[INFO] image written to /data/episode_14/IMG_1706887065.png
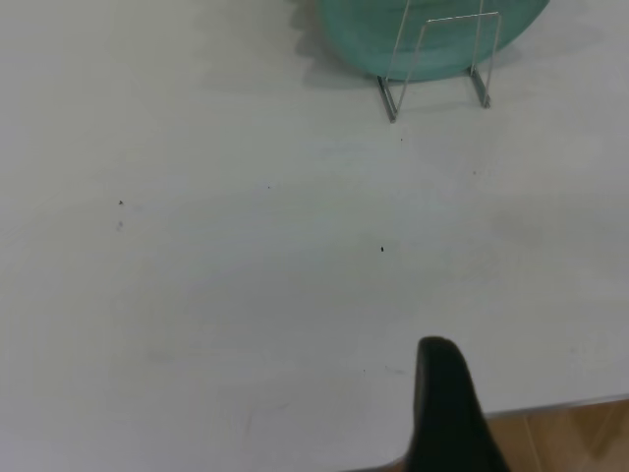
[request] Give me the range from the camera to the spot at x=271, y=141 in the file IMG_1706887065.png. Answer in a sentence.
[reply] The distance between the lens and the spot at x=271, y=141 in the file IMG_1706887065.png is 20.3 inches.
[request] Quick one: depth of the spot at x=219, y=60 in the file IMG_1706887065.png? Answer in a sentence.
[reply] Measured from the camera, the spot at x=219, y=60 in the file IMG_1706887065.png is 22.1 inches away.
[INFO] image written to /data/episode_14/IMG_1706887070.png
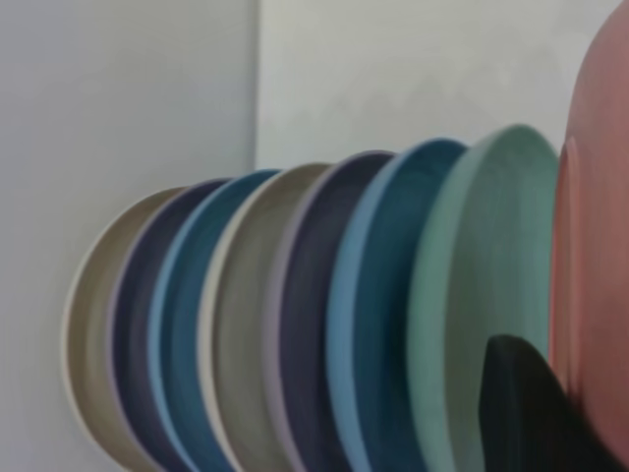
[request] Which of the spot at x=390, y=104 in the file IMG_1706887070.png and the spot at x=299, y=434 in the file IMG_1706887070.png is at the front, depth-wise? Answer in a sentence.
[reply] Checking the spot at x=390, y=104 in the file IMG_1706887070.png against the spot at x=299, y=434 in the file IMG_1706887070.png, the one with less depth is the spot at x=299, y=434 in the file IMG_1706887070.png.
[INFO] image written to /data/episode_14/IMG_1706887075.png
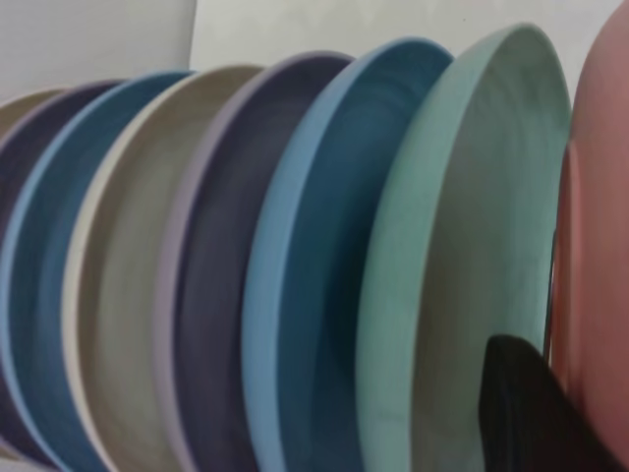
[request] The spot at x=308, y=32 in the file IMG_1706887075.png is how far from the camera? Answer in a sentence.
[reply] The spot at x=308, y=32 in the file IMG_1706887075.png appears at a camera distance of 15.9 inches.
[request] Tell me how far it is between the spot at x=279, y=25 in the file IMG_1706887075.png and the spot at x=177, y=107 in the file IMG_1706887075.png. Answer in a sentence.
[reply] A string stretched from the spot at x=279, y=25 in the file IMG_1706887075.png to the spot at x=177, y=107 in the file IMG_1706887075.png would measure 8.3 inches.
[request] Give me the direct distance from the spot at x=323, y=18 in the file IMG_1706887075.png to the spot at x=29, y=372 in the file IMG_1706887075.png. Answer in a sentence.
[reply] Going straight from the spot at x=323, y=18 in the file IMG_1706887075.png to the spot at x=29, y=372 in the file IMG_1706887075.png covers 11.4 inches.
